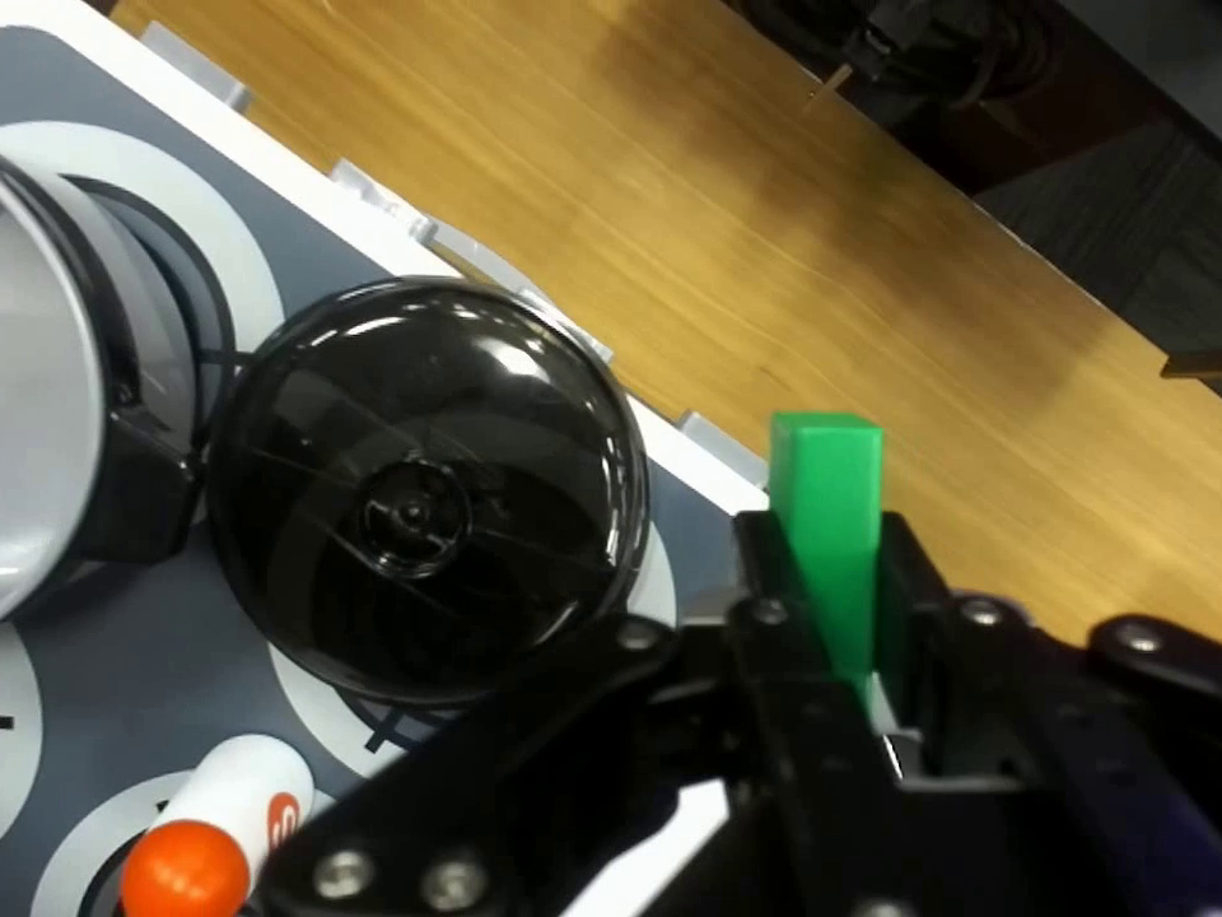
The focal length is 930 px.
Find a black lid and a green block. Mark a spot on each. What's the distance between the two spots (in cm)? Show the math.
Black lid: at (429, 475), depth ~ 24.9 cm
Green block: at (825, 443), depth ~ 15.5 cm
Difference in the image plane ~ 8.9 cm
Depth difference = 24.9 - 15.5 = 9.4 cm
Distance = sqrt(difference in the image plane**2 + depth difference**2) = sqrt(8.9**2 + 9.4**2) = 12.9 cm
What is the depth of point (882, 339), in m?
0.78
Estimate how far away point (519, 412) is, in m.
0.25
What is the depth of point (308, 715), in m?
0.28
